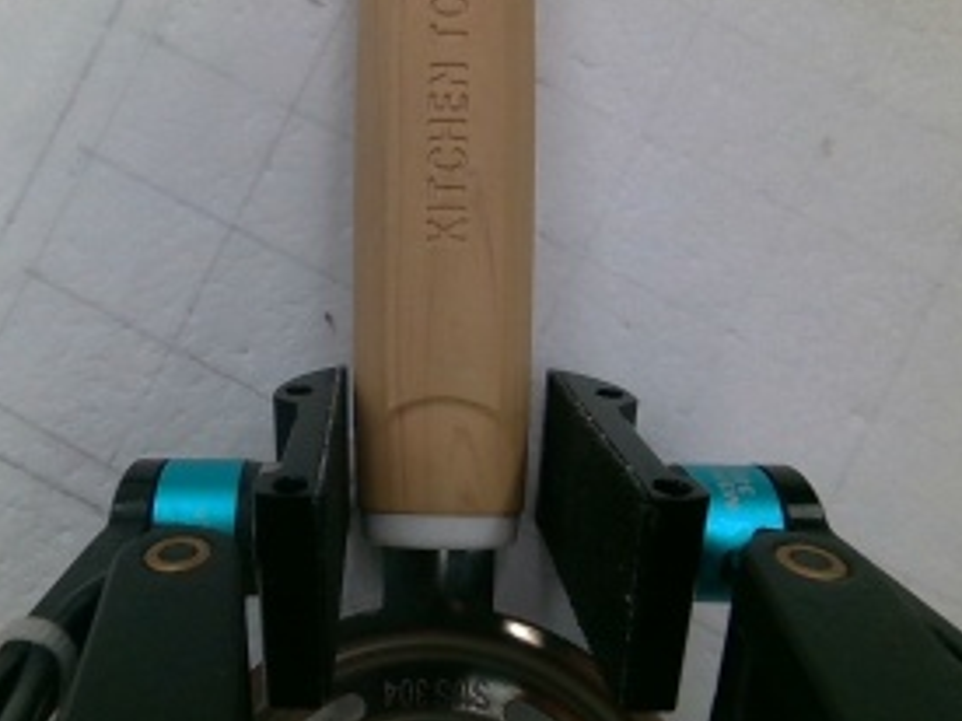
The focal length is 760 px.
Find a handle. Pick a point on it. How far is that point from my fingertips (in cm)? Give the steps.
Where the fingertips would meet: at (439, 446), depth ≈ 11.4 cm
Handle: at (446, 239), depth ≈ 8.4 cm
Ahead = object depth - fingertip depth = 8.4 - 11.4 = -3.0 cm
Right of the fingertips ≈ -0.2 cm
Down from the fingertips ≈ -2.5 cm
Straight-line distance = √(ahead² + right² + down²) = √((-3.0)² + (-0.2)² + (-2.5)²) = 3.9 cm
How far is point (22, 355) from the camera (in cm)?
11.2
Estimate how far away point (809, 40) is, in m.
0.11
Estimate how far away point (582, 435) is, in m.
0.08
